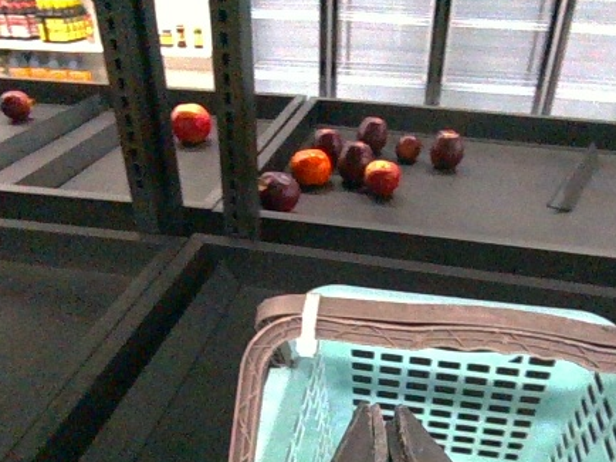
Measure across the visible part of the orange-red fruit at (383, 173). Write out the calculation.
Physical size ≈ 7.0 cm
Edge pixels: (383, 161), (383, 196)
Size in pixels = 196 - 161 = 35 px
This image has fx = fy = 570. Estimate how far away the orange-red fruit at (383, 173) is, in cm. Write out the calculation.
Distance from the camera = focal length * physical size / size in pixels = 570 * 7.0 / 35 = 114.0 cm
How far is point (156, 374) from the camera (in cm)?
69.5
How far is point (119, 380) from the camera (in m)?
0.662
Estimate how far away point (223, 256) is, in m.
0.860
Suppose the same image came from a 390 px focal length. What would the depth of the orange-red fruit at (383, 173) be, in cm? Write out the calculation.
Distance from the camera = focal length * physical size / size in pixels = 390 * 7.0 / 35 = 78.0 cm
